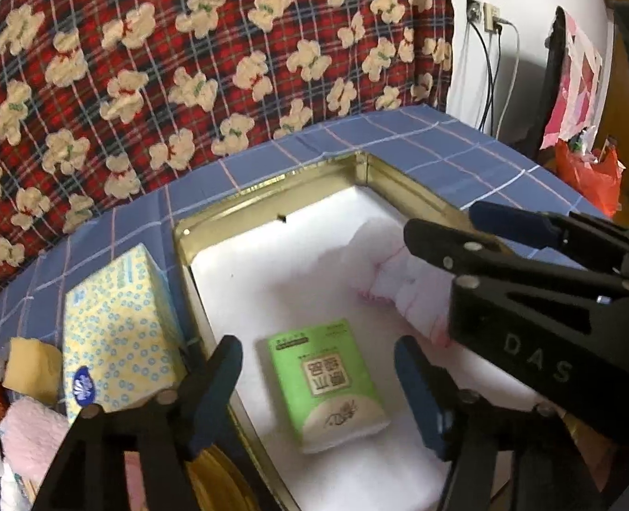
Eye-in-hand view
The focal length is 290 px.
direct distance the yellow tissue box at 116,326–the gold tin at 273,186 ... 17.1 centimetres
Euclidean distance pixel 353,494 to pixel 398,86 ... 61.7 centimetres
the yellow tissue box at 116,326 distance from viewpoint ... 14.2 centimetres
